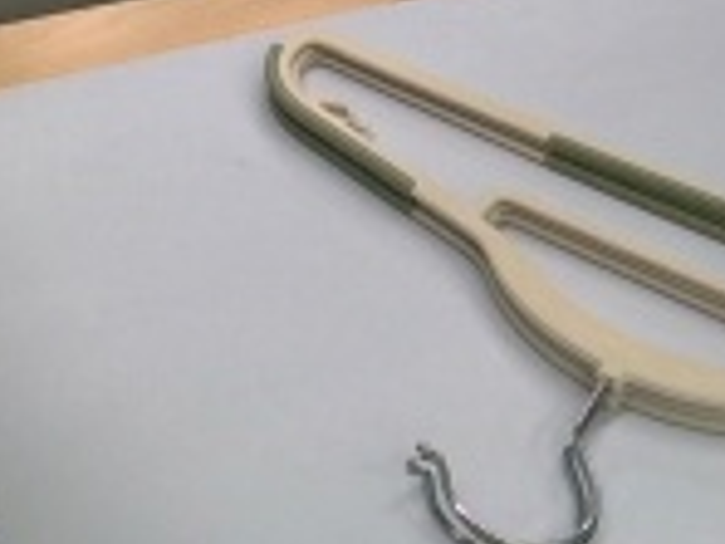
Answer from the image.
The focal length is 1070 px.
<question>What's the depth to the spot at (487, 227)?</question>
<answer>412 millimetres</answer>
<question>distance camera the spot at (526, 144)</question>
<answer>473 millimetres</answer>
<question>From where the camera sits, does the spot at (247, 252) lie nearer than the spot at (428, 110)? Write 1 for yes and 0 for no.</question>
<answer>1</answer>
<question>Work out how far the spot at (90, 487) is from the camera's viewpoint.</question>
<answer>308 millimetres</answer>
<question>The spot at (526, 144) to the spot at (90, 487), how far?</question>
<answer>253 millimetres</answer>
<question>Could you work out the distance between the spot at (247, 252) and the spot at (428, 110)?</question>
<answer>135 millimetres</answer>
